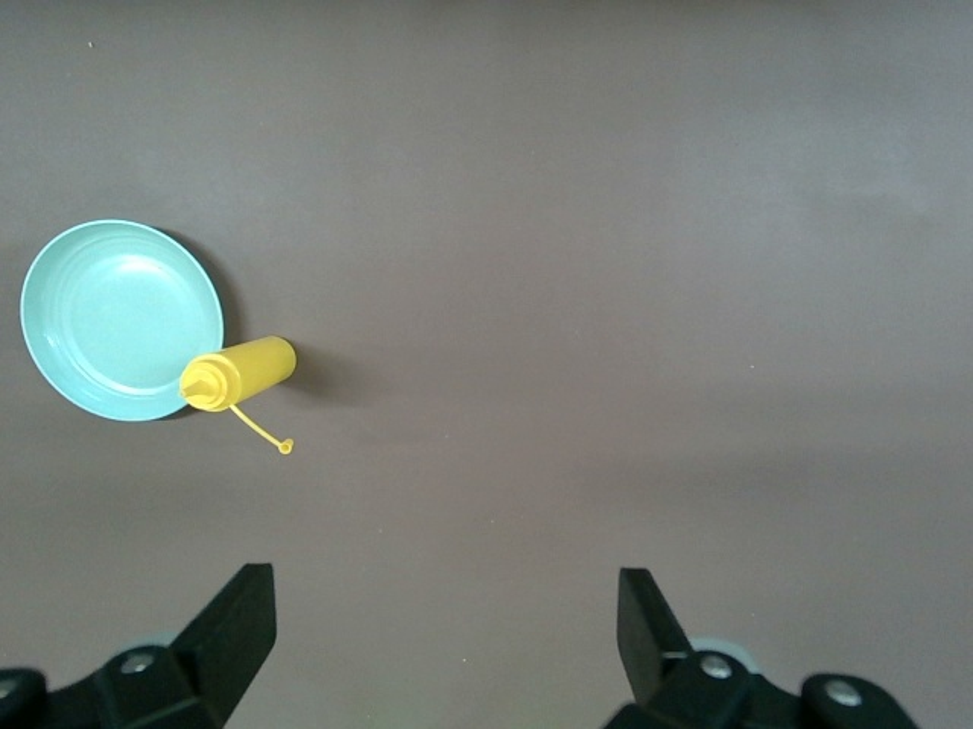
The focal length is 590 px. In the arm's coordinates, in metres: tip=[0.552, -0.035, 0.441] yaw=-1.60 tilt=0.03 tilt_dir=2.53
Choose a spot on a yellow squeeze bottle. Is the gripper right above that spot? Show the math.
Yellow squeeze bottle: pixel (218, 380)
Where the gripper would land: (482, 364)
Offset right in the picture ≈ -0.201 m
Offset up in the picture ≈ 0.011 m, ignoring height (the point only appears below the landing spot because of the viewpoint)
Picture right, in the arm's axes = (cos(yaw), sin(yaw)) = (cos(-1.60), sin(-1.60)) = (-0.029, -1.000)
Picture up, in the arm's axes = (-sin(yaw), cos(yaw)) = (1.000, -0.029)
Move = offset right × picture right + offset up × picture up = -0.201 × (-0.029, -1.000) + 0.011 × (1.000, -0.029) = (0.017, 0.201) m
Goal = tip + move = (0.552, -0.035) + (0.017, 0.201) = (0.569, 0.166) m
Distance to move = √(0.017² + 0.201²) = 0.202 m
Lined up (within 0.02 m)? 0.202 ≥ 0.02, so no
